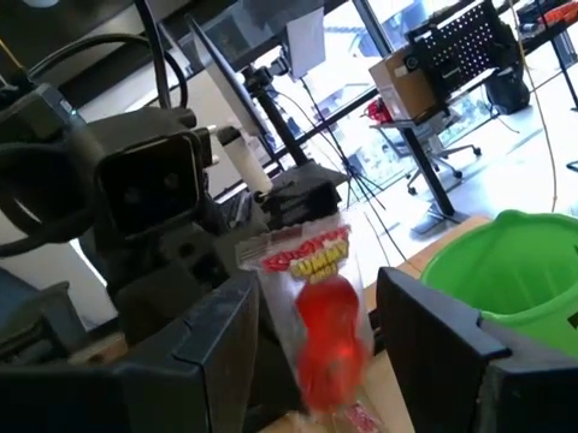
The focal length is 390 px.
Prompt: In terms of depth, which comes first from the camera: point column 426, row 331 or point column 564, row 207? Answer in a sentence.
Response: For point column 426, row 331 versus point column 564, row 207, closer to the camera is point column 426, row 331.

Prompt: Point column 420, row 76 or point column 357, row 146, farther from camera? Answer in a sentence.
Response: For point column 420, row 76 versus point column 357, row 146, the deeper object is point column 357, row 146.

Prompt: How far back from the lens is point column 116, row 23 in meters? Answer in a sentence.
Response: The estimated depth of point column 116, row 23 from the camera is 3.04 m.

Prompt: Where along the depth axis is point column 331, row 355, counting from the camera in meters? Answer in a sentence.
Response: From the lens, point column 331, row 355 is about 0.11 m away.

Prompt: What distance separates point column 453, row 409 from the camera in meters? Answer in a sentence.
Response: The estimated depth of point column 453, row 409 from the camera is 0.07 m.

Prompt: Point column 426, row 331 to point column 116, row 23, how far in meters? Answer in a sentence.
Response: The straight-line distance between point column 426, row 331 and point column 116, row 23 is 3.62 m.

